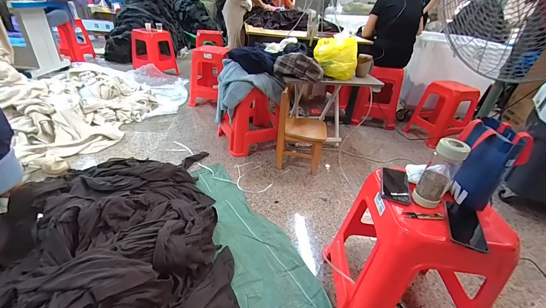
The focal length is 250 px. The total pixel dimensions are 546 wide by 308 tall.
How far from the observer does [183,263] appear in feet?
2.91

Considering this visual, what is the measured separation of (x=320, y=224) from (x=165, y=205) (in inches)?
28.64

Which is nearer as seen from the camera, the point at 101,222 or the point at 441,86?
the point at 101,222

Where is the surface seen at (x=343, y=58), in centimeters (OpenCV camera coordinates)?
(42.9, -58.1, 152.7)

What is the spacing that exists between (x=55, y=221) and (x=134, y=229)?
0.26 meters

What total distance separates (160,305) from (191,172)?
78.6cm

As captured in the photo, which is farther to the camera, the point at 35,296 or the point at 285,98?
the point at 285,98

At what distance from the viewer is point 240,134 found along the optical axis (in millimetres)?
1623

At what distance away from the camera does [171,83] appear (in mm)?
2653

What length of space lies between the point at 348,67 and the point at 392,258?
120.9 centimetres

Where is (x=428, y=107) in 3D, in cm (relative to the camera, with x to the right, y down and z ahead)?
(128.3, -38.0, 207.3)

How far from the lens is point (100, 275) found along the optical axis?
0.71 metres

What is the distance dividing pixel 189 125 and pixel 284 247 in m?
1.31

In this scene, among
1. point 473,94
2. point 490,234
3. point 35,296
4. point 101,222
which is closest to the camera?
point 490,234

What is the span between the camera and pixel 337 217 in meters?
1.30

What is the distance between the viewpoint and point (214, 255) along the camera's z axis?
3.366ft

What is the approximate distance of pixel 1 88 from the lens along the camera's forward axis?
55.67 inches

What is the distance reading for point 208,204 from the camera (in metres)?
1.30

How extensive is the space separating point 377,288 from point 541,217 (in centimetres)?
149.4

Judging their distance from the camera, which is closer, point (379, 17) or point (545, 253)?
point (545, 253)

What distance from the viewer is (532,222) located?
4.613 ft

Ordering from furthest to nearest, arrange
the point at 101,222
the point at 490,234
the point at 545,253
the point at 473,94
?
the point at 473,94, the point at 545,253, the point at 101,222, the point at 490,234

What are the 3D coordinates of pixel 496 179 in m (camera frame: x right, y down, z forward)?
(0.537, 0.061, 0.604)
